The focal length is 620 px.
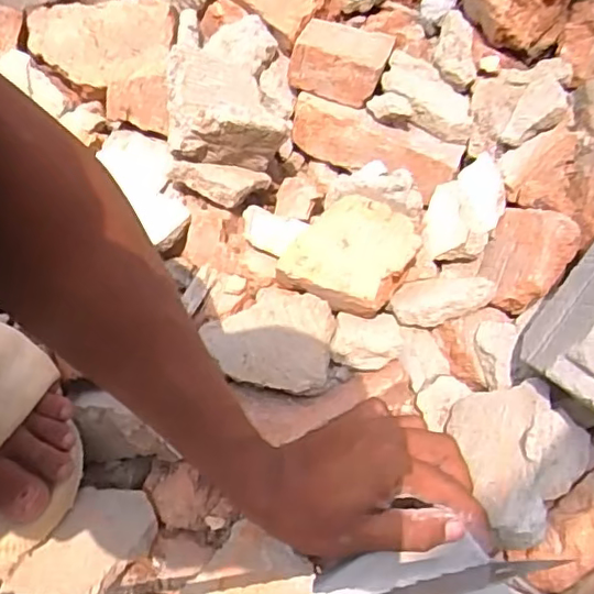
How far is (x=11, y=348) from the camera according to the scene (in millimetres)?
428

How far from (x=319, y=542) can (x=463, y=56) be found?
0.416 m

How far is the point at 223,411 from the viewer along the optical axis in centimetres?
33.3

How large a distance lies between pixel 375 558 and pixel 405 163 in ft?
1.018

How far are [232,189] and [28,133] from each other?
0.251 meters

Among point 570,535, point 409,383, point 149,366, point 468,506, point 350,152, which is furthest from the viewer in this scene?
point 350,152

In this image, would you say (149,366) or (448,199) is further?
(448,199)

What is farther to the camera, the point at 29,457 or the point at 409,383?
the point at 409,383

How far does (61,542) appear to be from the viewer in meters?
0.432

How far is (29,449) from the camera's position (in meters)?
0.424

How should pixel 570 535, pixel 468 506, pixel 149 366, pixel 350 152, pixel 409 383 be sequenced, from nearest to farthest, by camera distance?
pixel 149 366
pixel 468 506
pixel 570 535
pixel 409 383
pixel 350 152

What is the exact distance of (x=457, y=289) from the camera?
18.53 inches

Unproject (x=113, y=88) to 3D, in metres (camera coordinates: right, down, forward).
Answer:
(-0.157, -0.178, 0.529)

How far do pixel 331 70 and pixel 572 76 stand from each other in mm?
206

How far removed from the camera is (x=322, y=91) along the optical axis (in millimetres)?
544

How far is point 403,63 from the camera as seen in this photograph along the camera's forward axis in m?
0.556

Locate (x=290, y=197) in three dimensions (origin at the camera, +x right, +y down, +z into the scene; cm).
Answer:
(-0.5, -8.4, 52.1)

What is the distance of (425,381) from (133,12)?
421 mm

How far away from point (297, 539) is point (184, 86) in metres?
0.338

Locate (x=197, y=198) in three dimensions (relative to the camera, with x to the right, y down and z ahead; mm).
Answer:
(-84, -83, 519)

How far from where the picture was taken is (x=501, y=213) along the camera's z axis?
1.662 ft

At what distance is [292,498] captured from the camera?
0.342 metres

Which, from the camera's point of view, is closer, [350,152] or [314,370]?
[314,370]
